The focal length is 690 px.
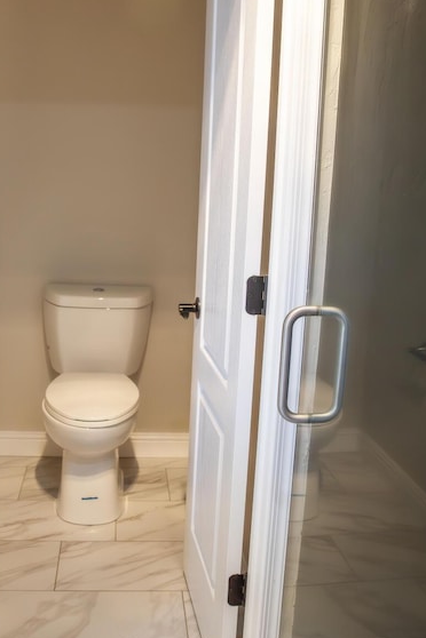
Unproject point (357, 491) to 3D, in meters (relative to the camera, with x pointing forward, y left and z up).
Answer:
(1.30, -0.26, -0.31)

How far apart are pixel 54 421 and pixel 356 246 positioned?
1445 millimetres

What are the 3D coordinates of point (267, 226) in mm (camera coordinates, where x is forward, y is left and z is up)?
(1592, -123, 212)

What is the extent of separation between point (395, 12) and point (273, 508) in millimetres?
1035

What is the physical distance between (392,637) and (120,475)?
1778mm

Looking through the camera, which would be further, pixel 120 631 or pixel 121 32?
pixel 121 32

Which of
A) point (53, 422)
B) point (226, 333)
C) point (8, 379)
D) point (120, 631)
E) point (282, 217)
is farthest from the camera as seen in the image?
point (8, 379)

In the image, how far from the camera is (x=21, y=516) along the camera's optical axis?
2.60m

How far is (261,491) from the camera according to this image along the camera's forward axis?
1.58 meters

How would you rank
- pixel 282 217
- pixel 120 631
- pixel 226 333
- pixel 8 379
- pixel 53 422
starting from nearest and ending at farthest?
pixel 282 217
pixel 226 333
pixel 120 631
pixel 53 422
pixel 8 379

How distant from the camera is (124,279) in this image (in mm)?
2898

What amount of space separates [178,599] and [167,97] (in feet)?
6.05

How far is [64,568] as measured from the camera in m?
2.31

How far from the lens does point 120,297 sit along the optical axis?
107 inches

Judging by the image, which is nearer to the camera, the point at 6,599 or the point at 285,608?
the point at 285,608

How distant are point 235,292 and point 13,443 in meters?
1.80

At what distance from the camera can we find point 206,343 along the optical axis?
6.37ft

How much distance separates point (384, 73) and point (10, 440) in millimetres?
2388

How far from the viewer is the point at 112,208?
2820mm

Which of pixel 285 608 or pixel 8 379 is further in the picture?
pixel 8 379

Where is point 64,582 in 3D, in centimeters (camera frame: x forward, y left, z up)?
(224, 48, -85)

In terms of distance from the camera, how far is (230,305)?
1676 millimetres

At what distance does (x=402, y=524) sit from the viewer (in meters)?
1.14
